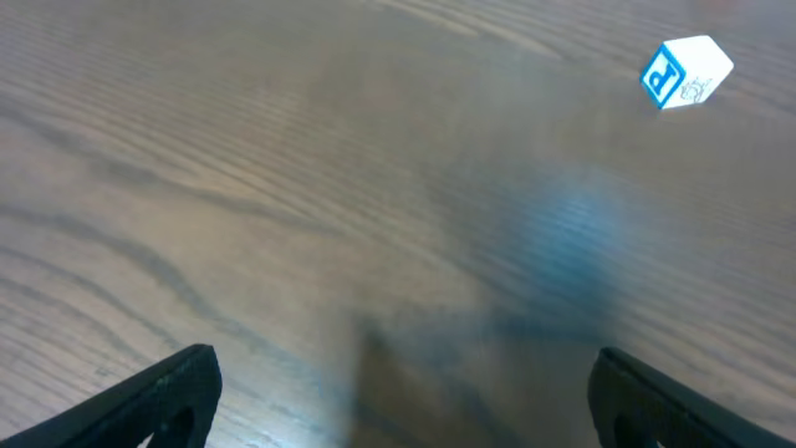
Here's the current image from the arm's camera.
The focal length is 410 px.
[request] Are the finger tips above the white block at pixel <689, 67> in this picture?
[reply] No
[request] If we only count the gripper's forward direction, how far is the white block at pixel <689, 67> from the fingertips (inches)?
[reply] 7 in
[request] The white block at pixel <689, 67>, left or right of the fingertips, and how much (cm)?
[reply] Right 17 cm
